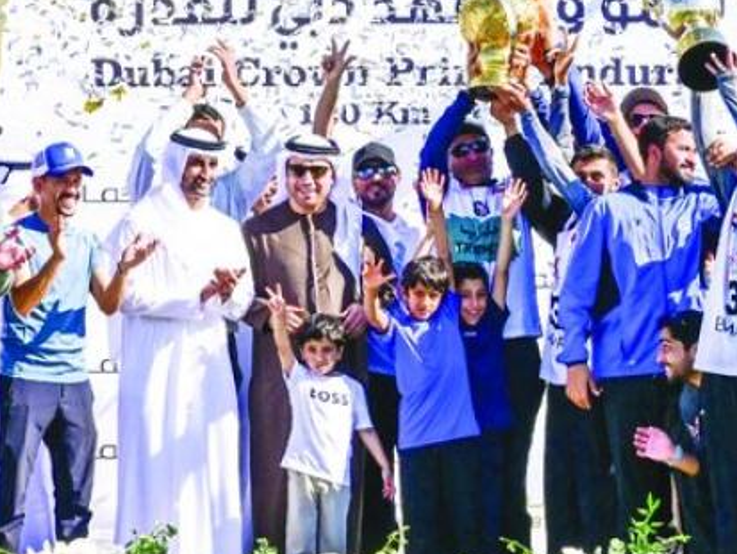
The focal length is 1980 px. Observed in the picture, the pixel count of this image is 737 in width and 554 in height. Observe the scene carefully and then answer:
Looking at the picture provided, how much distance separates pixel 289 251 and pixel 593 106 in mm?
1256

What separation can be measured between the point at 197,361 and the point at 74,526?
0.76m

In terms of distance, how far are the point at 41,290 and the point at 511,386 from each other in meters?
1.77

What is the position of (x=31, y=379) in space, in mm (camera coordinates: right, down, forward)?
(-1247, 379, 7277)

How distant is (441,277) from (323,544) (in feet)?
3.54

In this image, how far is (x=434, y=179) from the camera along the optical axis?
738 cm

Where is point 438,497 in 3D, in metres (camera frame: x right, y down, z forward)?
(0.26, 0.81, 7.27)

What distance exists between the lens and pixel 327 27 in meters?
7.71

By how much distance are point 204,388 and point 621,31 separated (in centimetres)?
213

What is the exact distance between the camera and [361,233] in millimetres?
7565

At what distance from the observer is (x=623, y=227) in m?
7.09

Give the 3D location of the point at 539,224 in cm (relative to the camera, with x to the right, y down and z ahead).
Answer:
(64, -20, 739)

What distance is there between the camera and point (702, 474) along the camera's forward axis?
7.00 m

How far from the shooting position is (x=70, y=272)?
7339 mm

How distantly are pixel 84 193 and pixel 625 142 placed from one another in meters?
2.08

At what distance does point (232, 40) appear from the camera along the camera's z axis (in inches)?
303

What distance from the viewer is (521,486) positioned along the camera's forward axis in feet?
24.2

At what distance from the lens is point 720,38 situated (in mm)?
6830
